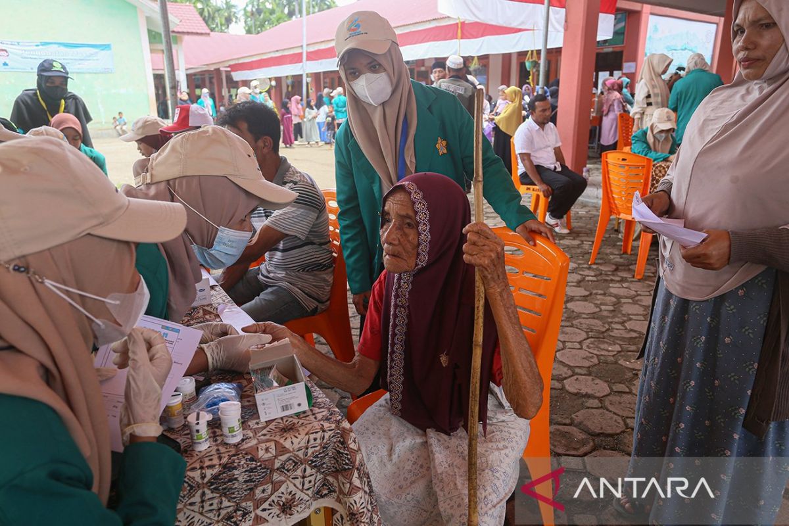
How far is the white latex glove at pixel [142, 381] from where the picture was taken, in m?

0.930 m

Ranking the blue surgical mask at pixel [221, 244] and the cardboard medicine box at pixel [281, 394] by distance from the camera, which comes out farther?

the blue surgical mask

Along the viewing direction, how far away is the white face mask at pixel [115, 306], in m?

0.891 m

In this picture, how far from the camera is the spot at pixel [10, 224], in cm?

78.2 cm

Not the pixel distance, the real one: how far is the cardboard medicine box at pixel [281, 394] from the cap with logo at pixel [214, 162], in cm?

48.9 cm

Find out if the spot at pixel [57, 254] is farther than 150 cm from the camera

no

